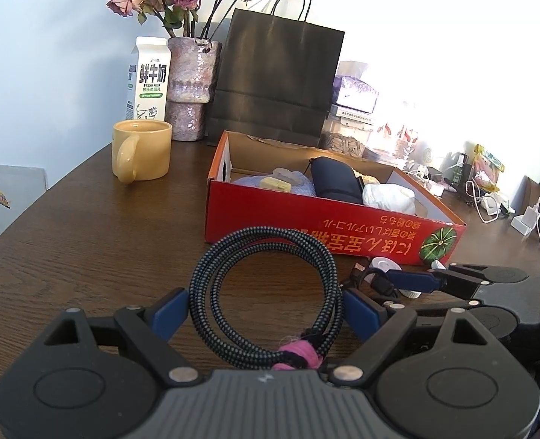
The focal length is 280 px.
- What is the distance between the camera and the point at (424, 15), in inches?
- The camera is 22.6 in from the point at (424, 15).
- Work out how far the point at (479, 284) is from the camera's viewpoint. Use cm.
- Somewhere near 16.9 cm.
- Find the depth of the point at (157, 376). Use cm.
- The depth is 5.7 cm.
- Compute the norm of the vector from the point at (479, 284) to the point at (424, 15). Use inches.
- Approximately 32.6 in.
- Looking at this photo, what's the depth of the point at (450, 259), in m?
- Its depth is about 0.373 m.
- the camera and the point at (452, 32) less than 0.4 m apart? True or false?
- False
